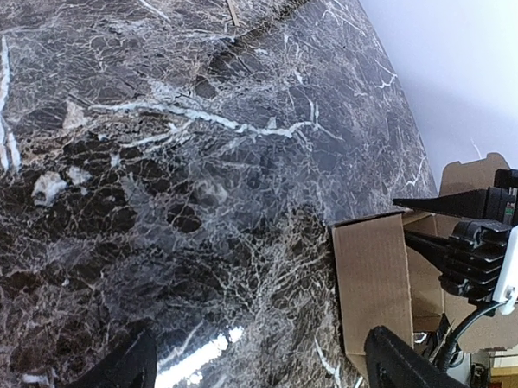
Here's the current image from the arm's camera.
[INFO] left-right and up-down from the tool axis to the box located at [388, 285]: Right by 9 cm and down by 5 cm
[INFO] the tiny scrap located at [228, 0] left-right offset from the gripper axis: Left by 3 cm
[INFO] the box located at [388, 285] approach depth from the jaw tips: 8 cm
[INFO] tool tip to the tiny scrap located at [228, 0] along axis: 20 cm
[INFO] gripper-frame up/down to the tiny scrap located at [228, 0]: Up by 15 cm
